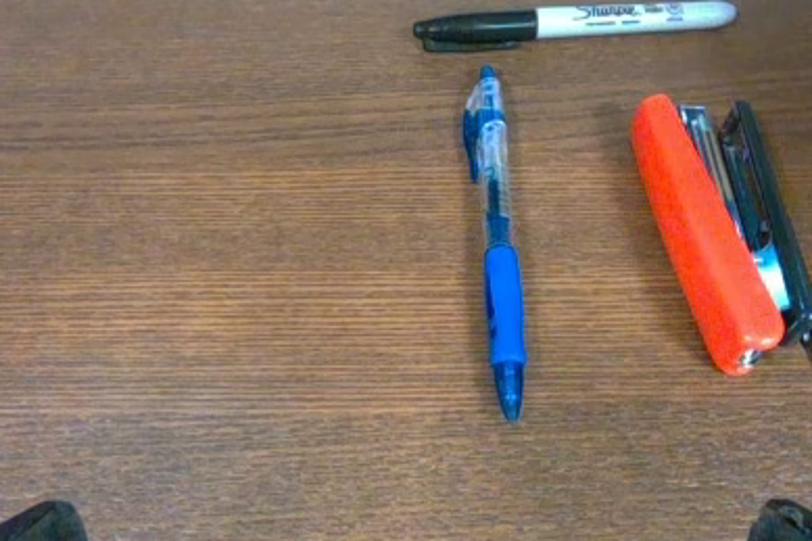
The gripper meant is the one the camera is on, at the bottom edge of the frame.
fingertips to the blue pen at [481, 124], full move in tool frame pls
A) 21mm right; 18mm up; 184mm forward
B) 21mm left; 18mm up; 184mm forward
A)
